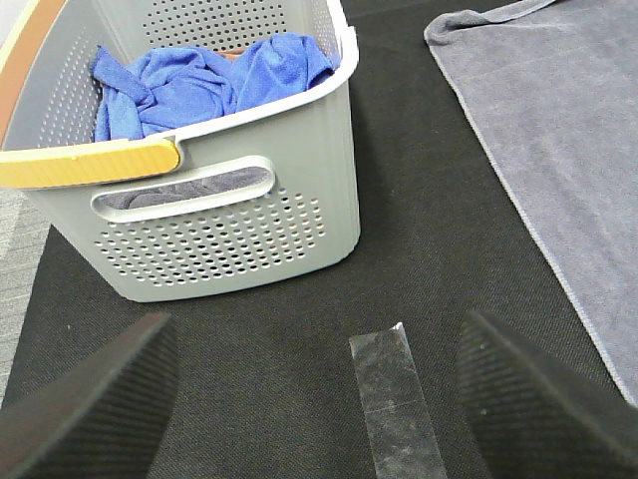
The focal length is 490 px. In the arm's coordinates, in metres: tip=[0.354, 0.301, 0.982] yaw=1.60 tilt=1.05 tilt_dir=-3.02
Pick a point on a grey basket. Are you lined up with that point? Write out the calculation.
Grey basket: at (230, 200)
Going straight down, the gripper lands: below the picture
Offset right in the picture ≈ -0.074 m
Offset up in the picture ≈ 0.165 m
Picture right, in the arm's axes = (cos(yaw), sin(yaw)) = (cos(1.60), sin(1.60)) = (-0.029, 1.000)
Picture up, in the arm's axes = (-sin(yaw), cos(yaw)) = (-1.000, -0.029)
Move = offset right · picture right + offset up · picture up = -0.074 · (-0.029, 1.000) + 0.165 · (-1.000, -0.029) = (-0.163, -0.079) m
Goal = tip + move = (0.354, 0.301) + (-0.163, -0.079) = (0.191, 0.222) m
Distance to move = √((-0.163)² + (-0.079)²) = 0.181 m
Lined up (within 0.02 m)? 0.181 ≥ 0.02, so no
